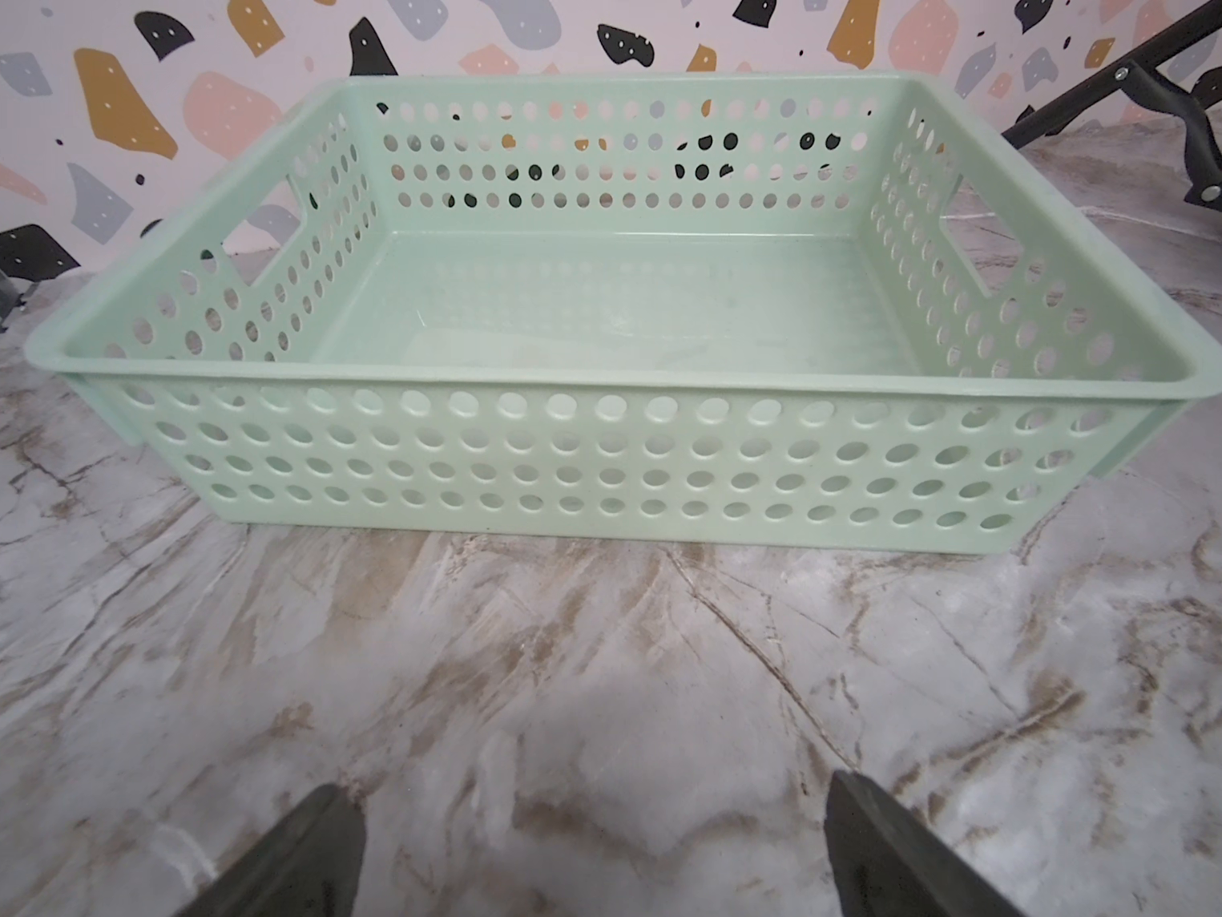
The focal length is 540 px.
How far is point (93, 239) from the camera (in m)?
0.351
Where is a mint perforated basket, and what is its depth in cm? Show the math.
Pixel: (584, 466)
Endpoints: (93, 280), (1200, 324)
Apparent size = √((1200 - 93)² + (324 - 280)²) = 1108 px
Real size ≈ 33.2 cm
Depth = focal length · real size / apparent size = 540 · 33.2 / 1108 = 16.2 cm
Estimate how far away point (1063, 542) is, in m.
0.204
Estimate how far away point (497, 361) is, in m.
0.270
